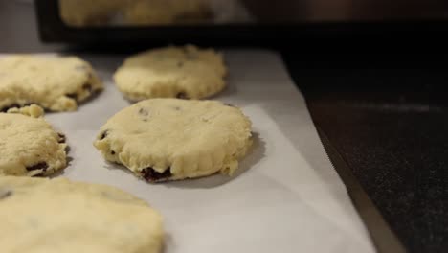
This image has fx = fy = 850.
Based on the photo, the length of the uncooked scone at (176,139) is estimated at 6.9 cm.
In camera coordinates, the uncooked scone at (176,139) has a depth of 37.4 cm.
